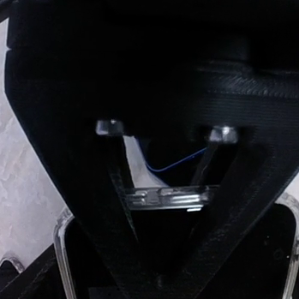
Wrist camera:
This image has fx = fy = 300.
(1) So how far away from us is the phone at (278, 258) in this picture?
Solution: 3.2 inches or so.
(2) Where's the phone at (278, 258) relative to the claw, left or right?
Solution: Right, judging by the image.
